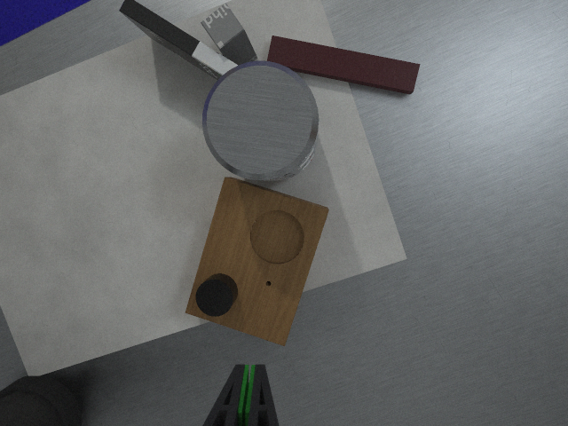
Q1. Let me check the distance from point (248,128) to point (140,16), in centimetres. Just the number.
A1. 14

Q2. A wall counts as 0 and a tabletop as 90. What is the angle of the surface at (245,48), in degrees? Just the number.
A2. 0

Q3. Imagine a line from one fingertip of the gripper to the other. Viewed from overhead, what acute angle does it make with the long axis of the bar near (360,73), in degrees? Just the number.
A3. 12

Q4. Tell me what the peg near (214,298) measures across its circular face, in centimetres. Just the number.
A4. 3

